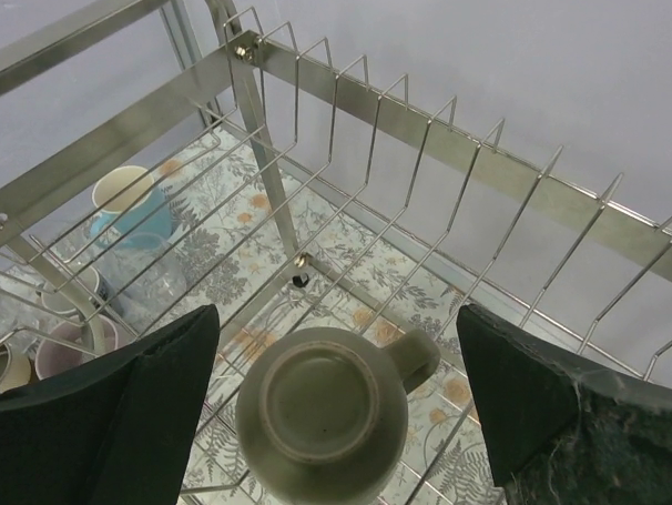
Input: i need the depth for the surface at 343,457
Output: 13.6 cm
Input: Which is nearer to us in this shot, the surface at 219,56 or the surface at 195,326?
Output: The surface at 195,326
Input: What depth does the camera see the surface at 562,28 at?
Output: 31.1 cm
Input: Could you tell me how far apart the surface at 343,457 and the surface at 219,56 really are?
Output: 27.5 cm
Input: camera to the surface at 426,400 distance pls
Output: 51.9 cm
